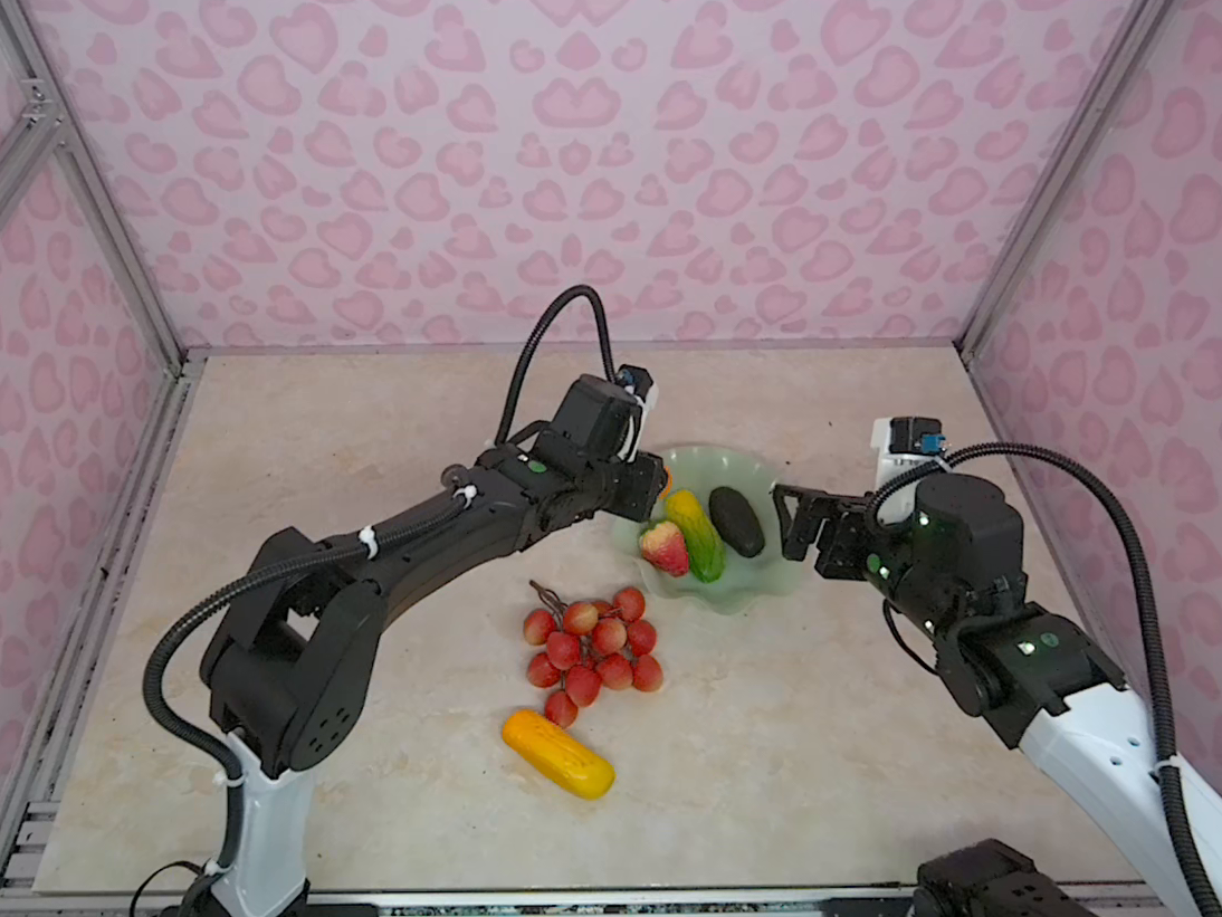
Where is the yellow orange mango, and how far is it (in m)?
(556, 751), 0.829 m
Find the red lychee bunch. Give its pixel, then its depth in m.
(583, 649), 0.896 m
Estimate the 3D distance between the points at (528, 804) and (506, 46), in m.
0.811
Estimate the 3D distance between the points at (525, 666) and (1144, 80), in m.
0.937
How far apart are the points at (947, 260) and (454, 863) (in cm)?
98.5
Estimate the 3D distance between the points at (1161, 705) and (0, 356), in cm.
105.3
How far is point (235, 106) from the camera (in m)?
0.982
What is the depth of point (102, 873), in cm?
79.6
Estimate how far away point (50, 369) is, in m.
0.989
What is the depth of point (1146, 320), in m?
0.941
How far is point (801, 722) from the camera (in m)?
0.887
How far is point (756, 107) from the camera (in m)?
0.989
